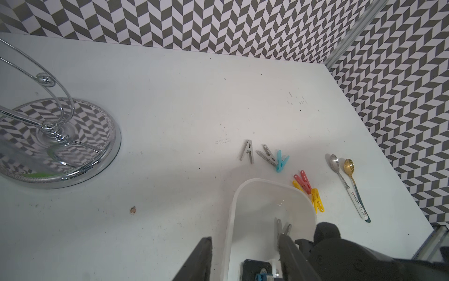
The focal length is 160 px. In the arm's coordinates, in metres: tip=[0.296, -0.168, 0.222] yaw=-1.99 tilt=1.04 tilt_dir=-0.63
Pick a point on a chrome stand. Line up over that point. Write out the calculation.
Chrome stand: pixel (61, 138)
Where the gripper would land: (195, 245)
Gap right in the image: about -0.227 m
Gap up in the image: about 0.136 m
Image right, in the arm's axes = (cos(yaw), sin(yaw)) = (cos(-1.99), sin(-1.99)) = (-0.407, -0.913)
Image up, in the arm's axes = (-sin(yaw), cos(yaw)) = (0.913, -0.407)
Move = gap right * image right + gap up * image up = -0.227 * (-0.407, -0.913) + 0.136 * (0.913, -0.407) = (0.217, 0.152) m
New position = tip + move = (0.296, -0.168) + (0.217, 0.152) = (0.513, -0.016) m
Length of the move = sqrt(0.217^2 + 0.152^2) = 0.265 m
Already lined up (within 0.02 m)? 0.265 >= 0.02, so no
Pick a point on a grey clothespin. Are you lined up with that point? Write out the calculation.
Grey clothespin: pixel (248, 148)
Where the gripper would land: (195, 245)
Gap right in the image: about 0.102 m
Gap up in the image: about 0.191 m
Image right, in the arm's axes = (cos(yaw), sin(yaw)) = (cos(-1.99), sin(-1.99)) = (-0.407, -0.913)
Image up, in the arm's axes = (-sin(yaw), cos(yaw)) = (0.913, -0.407)
Move = gap right * image right + gap up * image up = 0.102 * (-0.407, -0.913) + 0.191 * (0.913, -0.407) = (0.133, -0.171) m
New position = tip + move = (0.296, -0.168) + (0.133, -0.171) = (0.429, -0.339) m
Length of the move = sqrt(0.133^2 + (-0.171)^2) = 0.217 m
Lined up (within 0.02 m)? 0.217 >= 0.02, so no
